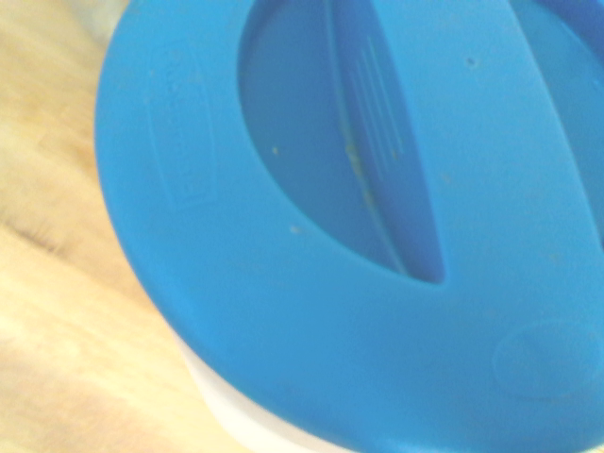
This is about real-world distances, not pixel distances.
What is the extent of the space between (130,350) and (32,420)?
0.207 ft

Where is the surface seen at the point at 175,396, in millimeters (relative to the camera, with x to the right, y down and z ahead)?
(-78, 107, 352)

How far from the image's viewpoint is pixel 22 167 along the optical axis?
0.329m

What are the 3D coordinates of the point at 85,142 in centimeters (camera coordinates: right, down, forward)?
(-12.9, -4.7, 34.2)

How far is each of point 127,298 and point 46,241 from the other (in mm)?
56

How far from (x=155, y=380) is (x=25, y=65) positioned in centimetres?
20.0

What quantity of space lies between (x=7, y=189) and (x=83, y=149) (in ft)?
0.154

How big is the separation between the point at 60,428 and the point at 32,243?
10.7 cm

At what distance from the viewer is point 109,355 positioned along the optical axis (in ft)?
1.113

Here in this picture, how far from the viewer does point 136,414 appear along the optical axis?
1.127ft

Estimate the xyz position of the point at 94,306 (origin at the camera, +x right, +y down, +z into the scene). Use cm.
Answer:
(-12.2, 5.0, 33.8)

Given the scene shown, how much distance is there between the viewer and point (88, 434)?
333 mm

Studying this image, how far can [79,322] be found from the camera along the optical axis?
33.5cm

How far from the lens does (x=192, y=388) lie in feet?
1.166

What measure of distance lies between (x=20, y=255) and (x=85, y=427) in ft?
0.348

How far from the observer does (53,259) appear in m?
0.332

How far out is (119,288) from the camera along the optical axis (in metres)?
0.344

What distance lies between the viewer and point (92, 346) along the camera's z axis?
1.104 feet
